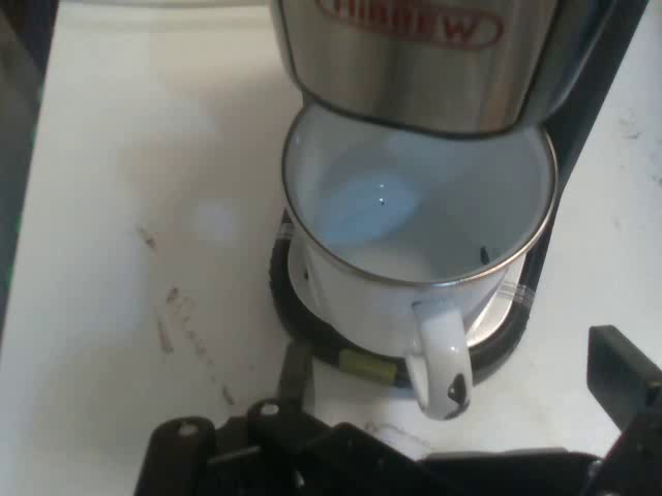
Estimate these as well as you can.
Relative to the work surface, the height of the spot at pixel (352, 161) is 0.062 m.
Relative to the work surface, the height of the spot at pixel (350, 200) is 0.042 m.
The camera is 0.263 m above the work surface.
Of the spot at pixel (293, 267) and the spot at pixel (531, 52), the spot at pixel (531, 52) is higher.
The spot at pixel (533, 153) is 0.099 m above the work surface.
